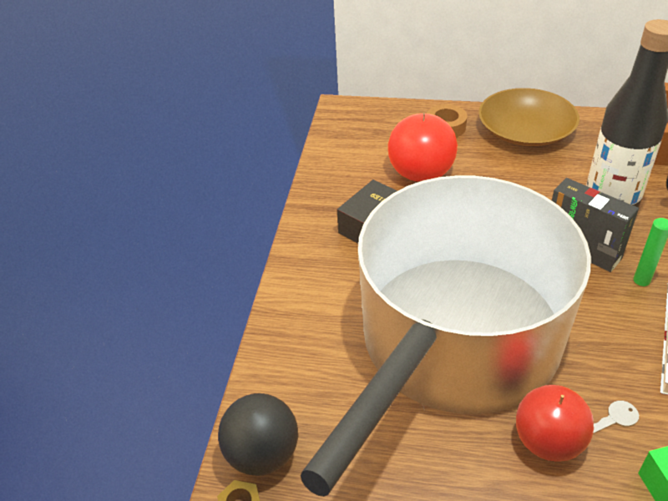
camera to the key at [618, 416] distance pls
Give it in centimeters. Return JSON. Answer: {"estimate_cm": 61.7}
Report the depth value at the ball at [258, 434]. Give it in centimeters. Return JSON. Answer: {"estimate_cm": 55.5}
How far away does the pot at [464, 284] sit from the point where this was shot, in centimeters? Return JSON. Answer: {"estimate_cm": 73.6}
